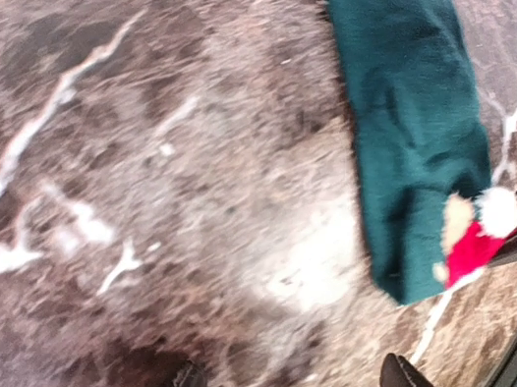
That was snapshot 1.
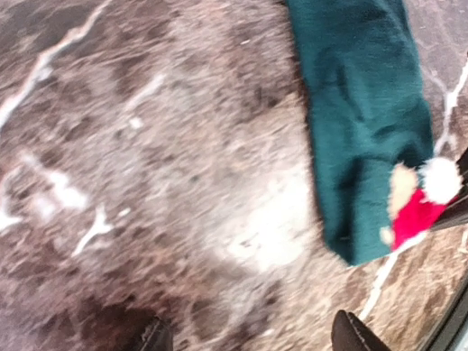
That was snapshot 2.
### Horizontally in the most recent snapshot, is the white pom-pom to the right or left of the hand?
right

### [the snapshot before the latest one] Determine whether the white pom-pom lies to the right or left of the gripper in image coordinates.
right

